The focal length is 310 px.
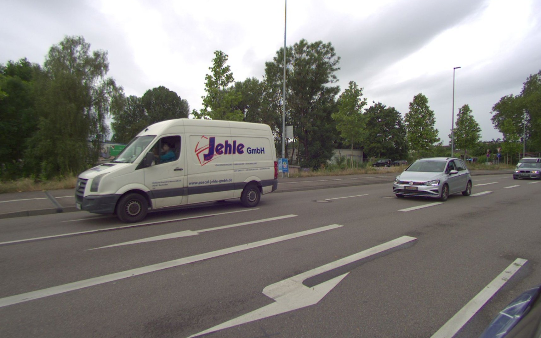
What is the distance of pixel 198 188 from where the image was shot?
849cm

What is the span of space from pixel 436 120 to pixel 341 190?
25710 millimetres

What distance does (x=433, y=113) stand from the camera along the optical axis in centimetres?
3499

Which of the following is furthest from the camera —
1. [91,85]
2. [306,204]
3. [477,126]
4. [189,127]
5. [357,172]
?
[477,126]

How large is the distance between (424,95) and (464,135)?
42.2 ft

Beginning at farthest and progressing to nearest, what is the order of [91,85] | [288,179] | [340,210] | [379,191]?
1. [91,85]
2. [288,179]
3. [379,191]
4. [340,210]

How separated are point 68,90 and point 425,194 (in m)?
35.0

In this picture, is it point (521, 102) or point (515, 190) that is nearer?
point (515, 190)

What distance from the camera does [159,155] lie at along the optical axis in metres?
7.50

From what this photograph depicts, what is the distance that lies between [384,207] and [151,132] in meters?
7.11

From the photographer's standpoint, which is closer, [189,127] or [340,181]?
[189,127]

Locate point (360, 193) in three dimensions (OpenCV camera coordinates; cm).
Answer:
(391, 100, 1390)

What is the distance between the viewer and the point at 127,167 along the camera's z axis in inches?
286

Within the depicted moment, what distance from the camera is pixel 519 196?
12.7m

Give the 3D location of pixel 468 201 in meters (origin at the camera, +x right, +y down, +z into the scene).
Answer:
(6.89, 1.07, 11.21)

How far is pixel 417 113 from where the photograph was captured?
35.4 m

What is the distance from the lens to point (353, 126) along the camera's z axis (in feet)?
89.8

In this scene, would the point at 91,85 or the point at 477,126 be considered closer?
the point at 91,85

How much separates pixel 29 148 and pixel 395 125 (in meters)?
75.9

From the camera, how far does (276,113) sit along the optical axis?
4340 cm

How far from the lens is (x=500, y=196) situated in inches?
504

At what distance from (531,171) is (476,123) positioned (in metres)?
20.2

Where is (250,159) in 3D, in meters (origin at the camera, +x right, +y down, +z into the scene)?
(-0.63, -0.30, 9.76)
